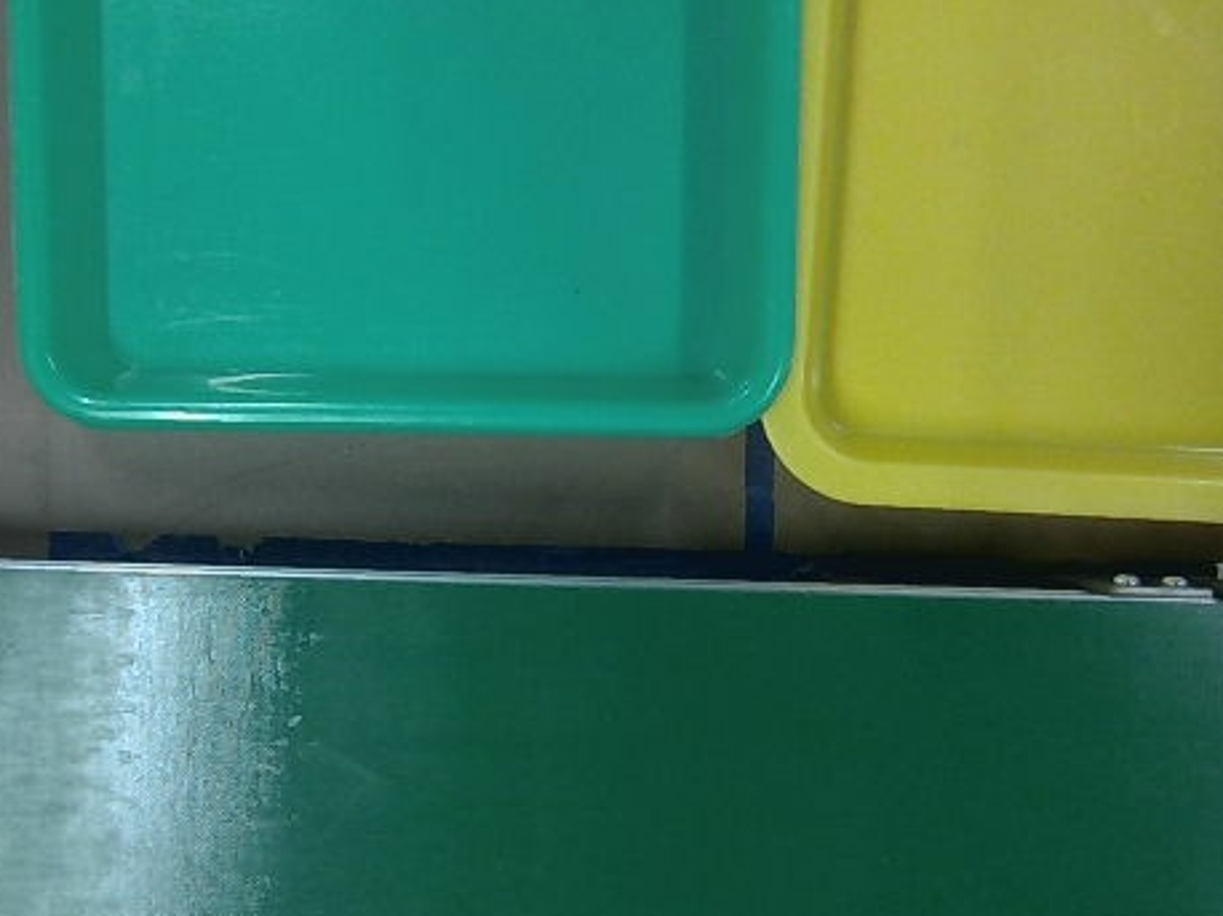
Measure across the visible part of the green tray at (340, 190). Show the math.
Actual span: about 24.7 cm
Edge pixels: (17, 193), (794, 193)
Span in pixels = 794 - 17 = 777 px
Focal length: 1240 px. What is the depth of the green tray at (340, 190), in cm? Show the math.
Depth = focal length * actual span / span in pixels = 1240 * 24.7 / 777 = 39.4 cm
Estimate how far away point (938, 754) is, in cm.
37.1
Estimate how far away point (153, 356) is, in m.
0.420
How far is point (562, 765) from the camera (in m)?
0.371
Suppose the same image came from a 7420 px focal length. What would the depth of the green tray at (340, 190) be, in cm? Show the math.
Depth = focal length * actual span / span in pixels = 7420 * 24.7 / 777 = 235.9 cm
